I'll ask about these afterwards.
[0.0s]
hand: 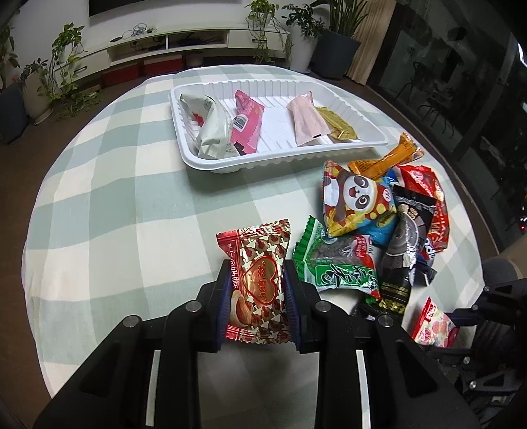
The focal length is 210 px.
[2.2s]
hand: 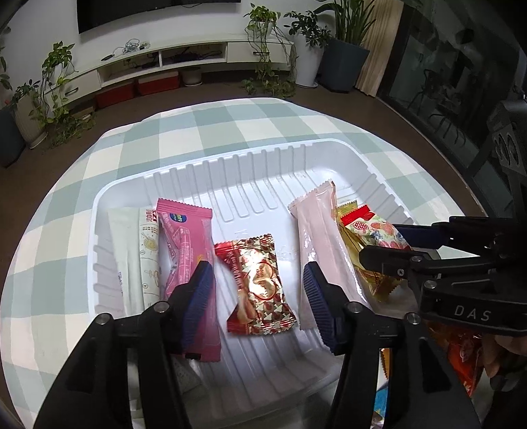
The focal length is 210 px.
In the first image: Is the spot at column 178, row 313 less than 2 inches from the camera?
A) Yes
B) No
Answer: B
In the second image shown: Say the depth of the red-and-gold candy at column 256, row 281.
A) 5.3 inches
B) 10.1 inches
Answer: A
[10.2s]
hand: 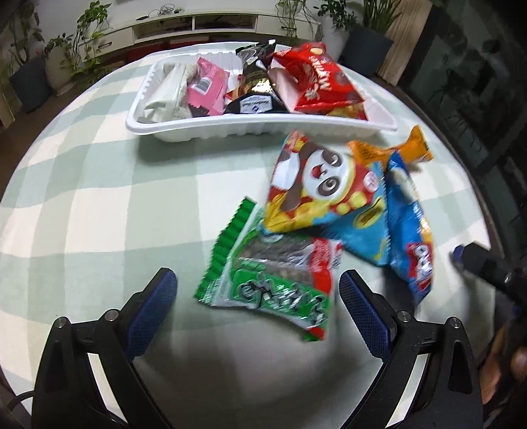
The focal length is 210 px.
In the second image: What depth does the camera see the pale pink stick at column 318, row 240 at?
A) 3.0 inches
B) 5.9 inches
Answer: B
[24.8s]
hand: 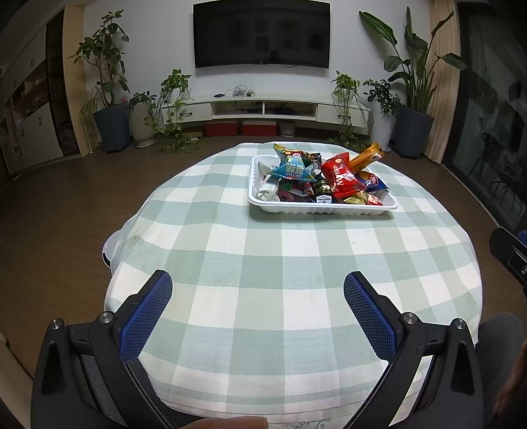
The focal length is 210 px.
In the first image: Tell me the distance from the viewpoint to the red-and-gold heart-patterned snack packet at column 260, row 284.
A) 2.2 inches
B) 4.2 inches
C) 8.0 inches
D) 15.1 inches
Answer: B
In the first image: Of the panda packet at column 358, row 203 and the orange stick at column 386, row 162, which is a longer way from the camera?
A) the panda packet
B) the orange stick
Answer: B
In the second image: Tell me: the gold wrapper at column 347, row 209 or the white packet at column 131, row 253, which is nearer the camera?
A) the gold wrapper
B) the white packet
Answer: B
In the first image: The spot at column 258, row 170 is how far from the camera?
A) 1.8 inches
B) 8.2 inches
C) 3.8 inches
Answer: B
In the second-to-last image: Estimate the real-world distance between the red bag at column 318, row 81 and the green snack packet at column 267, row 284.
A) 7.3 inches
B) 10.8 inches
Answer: A
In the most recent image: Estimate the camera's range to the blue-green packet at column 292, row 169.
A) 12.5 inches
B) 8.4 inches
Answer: A
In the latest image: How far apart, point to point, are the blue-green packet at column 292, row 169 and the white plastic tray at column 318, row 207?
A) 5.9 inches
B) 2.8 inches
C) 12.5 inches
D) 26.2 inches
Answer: B
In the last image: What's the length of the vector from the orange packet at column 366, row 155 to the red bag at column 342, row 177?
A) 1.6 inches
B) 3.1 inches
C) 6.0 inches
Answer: B
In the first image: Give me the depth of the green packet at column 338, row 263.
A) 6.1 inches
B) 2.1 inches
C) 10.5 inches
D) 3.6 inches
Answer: A
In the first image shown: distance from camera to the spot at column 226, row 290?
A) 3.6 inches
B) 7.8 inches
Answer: A
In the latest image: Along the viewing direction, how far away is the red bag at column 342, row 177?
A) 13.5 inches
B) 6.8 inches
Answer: A
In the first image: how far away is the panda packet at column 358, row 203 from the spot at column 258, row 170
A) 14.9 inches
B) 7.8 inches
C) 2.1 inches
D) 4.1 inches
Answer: D
